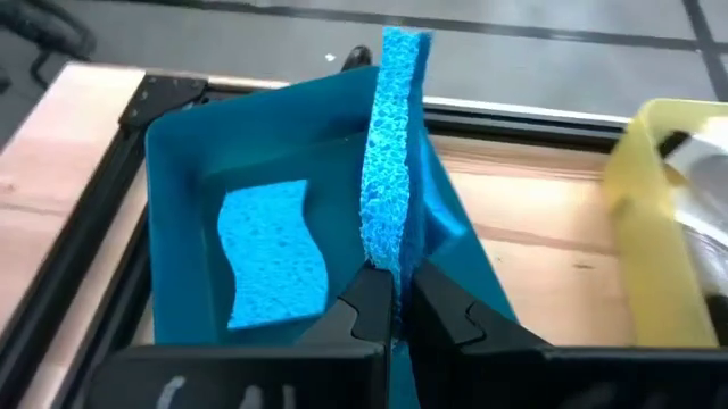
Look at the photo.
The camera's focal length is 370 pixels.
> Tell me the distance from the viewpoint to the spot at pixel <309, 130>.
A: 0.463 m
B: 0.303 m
B
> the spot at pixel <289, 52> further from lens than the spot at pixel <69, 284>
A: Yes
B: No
A
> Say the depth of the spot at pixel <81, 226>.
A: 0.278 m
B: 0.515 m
A
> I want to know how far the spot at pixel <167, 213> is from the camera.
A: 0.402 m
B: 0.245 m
B
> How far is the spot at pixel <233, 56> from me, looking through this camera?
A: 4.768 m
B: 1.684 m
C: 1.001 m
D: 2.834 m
B
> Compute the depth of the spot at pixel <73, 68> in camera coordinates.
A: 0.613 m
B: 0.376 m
B
